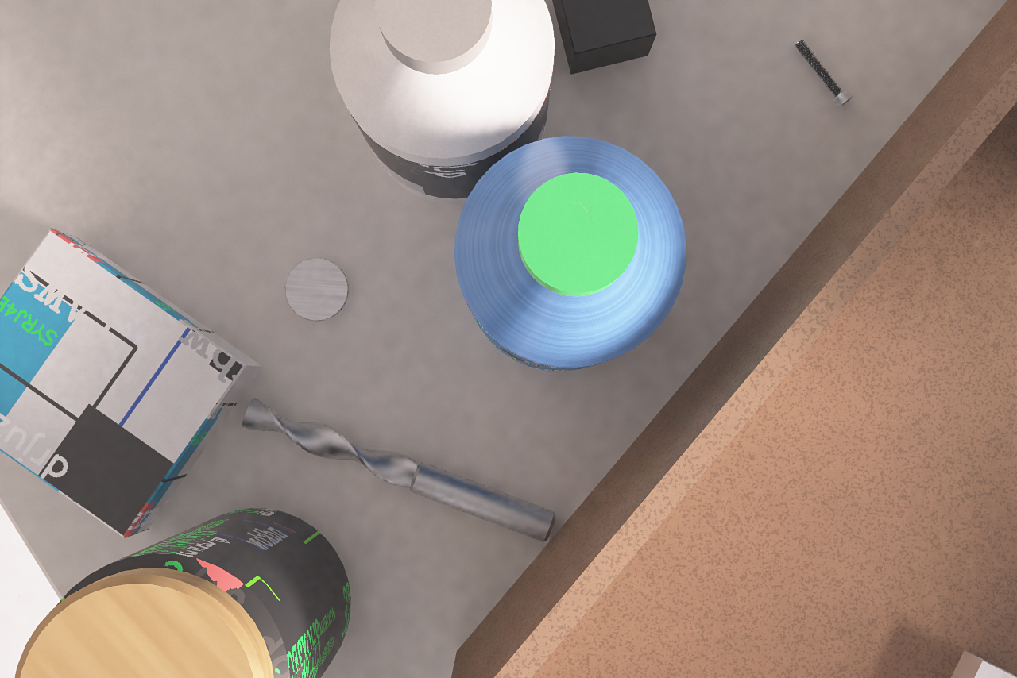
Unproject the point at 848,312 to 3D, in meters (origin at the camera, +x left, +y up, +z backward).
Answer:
(-0.121, 0.009, -0.457)

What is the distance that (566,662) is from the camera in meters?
0.452

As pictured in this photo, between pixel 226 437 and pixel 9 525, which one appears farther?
pixel 9 525

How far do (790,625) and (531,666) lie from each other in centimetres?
15.0

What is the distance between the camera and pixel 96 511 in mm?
428

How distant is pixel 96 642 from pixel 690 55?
0.940 ft

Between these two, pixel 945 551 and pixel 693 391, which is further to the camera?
pixel 945 551

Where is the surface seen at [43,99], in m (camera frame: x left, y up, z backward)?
(0.168, 0.086, -0.464)

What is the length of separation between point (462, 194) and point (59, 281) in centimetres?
13.9

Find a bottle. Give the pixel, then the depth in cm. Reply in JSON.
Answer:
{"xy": [443, 85], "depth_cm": 34.8}

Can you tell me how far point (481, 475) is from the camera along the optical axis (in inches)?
18.03

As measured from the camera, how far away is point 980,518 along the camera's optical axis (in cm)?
45.4

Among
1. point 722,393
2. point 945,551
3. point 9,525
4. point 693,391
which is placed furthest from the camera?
point 9,525

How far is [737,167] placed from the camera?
462mm

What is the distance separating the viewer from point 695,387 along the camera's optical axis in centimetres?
41.9

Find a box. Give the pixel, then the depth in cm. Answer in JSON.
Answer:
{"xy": [108, 383], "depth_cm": 43.0}

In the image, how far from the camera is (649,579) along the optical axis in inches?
17.85

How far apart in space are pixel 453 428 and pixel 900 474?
0.159 m

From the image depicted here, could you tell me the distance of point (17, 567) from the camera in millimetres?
1354
